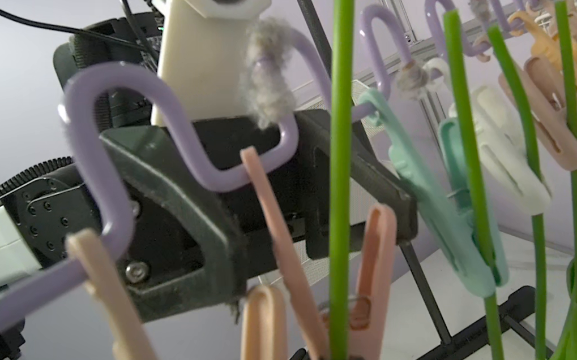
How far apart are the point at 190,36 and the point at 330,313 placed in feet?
0.400

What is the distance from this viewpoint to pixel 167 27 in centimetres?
15.9

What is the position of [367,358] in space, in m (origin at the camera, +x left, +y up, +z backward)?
(-0.021, -0.042, -0.097)

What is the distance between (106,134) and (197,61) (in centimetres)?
5.1

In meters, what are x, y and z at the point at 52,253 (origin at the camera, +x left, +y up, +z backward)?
(0.153, -0.045, -0.277)

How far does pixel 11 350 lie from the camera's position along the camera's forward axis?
42.8cm

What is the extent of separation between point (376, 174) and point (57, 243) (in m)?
0.231

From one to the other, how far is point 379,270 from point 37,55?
0.769m

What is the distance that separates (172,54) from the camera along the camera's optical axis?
165mm

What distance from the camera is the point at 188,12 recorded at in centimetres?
15.7

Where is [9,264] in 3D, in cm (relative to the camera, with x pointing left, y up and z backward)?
(19.8, -5.6, -30.6)

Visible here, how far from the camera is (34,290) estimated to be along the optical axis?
86 millimetres

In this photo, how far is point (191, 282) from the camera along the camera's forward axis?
113 millimetres

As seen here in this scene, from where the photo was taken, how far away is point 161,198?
117mm

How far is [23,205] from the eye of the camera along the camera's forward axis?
274 millimetres

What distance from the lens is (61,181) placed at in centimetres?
26.1
